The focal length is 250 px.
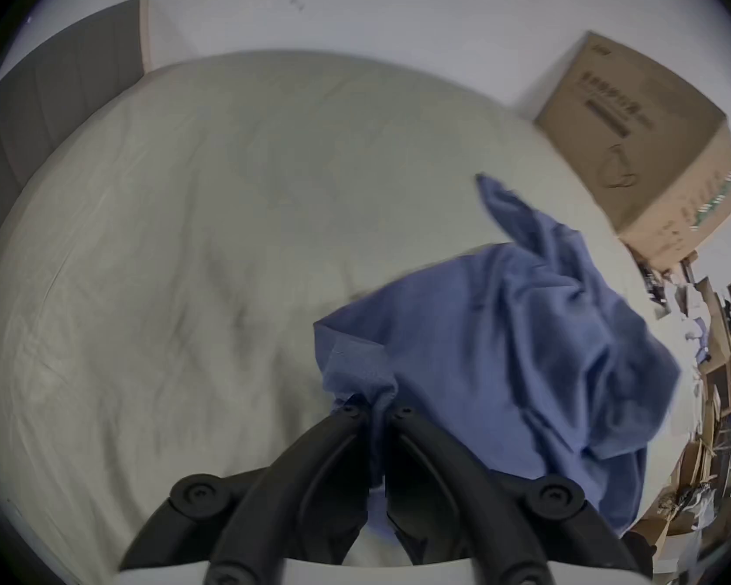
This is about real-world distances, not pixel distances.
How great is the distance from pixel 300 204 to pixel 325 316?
0.321 feet

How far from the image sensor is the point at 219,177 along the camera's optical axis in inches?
7.43

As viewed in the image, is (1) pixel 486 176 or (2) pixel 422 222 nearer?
(2) pixel 422 222

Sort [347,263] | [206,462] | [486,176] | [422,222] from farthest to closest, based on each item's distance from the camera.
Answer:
1. [486,176]
2. [422,222]
3. [347,263]
4. [206,462]

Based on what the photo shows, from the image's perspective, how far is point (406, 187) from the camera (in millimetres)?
227

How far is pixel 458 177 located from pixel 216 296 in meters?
0.273

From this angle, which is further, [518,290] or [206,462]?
[518,290]

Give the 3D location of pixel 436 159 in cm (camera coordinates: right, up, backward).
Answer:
(8.5, 16.4, -26.8)

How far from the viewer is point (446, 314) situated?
0.534 ft

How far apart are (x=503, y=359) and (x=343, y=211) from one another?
0.553ft

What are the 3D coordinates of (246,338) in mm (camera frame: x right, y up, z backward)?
(-72, -28, -137)

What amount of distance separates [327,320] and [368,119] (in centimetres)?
28.6

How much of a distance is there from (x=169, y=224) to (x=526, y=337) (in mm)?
300

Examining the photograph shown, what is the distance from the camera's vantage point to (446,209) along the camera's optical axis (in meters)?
0.225

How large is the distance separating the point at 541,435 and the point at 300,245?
0.228 meters

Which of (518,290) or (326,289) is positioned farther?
(518,290)

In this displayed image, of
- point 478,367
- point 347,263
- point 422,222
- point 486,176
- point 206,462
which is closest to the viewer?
point 206,462

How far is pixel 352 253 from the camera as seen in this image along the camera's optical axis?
179 mm

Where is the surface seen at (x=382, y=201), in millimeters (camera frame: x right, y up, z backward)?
(15, 81, -211)

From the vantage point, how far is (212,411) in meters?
0.114

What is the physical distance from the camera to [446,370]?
0.144 meters

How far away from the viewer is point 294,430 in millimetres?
121

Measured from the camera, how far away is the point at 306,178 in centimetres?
20.6
